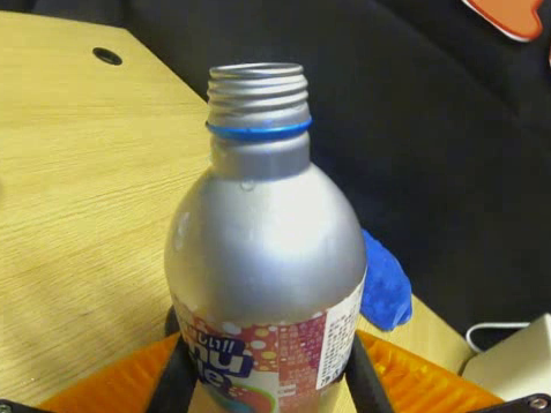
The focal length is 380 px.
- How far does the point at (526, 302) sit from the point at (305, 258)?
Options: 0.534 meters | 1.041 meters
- 0.534 meters
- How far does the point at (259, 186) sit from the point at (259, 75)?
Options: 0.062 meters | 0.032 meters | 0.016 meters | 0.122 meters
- 0.032 meters
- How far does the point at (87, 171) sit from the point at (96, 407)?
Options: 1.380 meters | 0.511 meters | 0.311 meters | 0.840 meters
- 0.311 meters
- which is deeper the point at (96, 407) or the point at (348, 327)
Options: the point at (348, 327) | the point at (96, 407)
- the point at (348, 327)
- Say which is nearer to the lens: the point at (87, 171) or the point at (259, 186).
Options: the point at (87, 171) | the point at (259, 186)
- the point at (259, 186)
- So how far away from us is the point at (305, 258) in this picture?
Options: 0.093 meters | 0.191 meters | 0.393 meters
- 0.093 meters
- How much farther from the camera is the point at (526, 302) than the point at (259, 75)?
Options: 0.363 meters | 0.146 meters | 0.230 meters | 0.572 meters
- 0.363 meters
